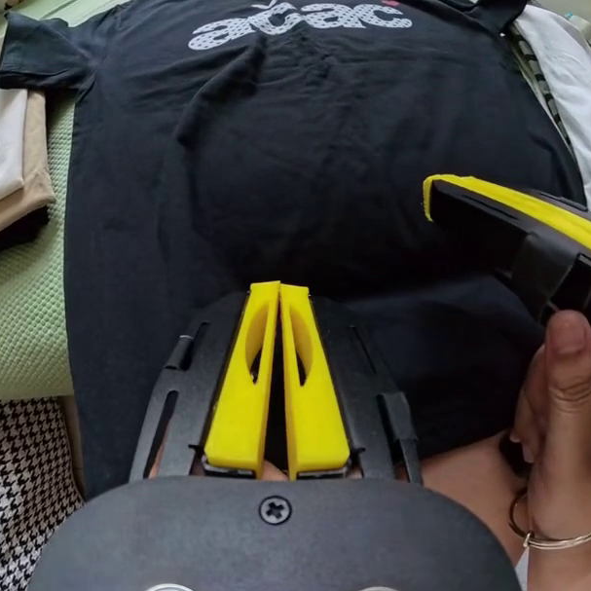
Checking pixel column 58, row 424 against pixel column 213, row 203, the one with less depth is pixel column 213, row 203.
Pixel column 486, row 159 is at a depth of 22 centimeters.
The 3D distance between pixel column 381, row 258 and pixel column 58, row 424 comes to 93 centimeters.
In the real scene, pixel column 213, row 203 and pixel column 486, row 159 are separated by 27 centimeters, point to point.
distance from pixel column 110, row 205 to pixel column 503, row 177 is roughly 37 centimeters
The camera is separated from pixel column 381, row 258 by 22 centimeters.
Pixel column 110, row 205 lies at roughly 20 centimeters from the camera.
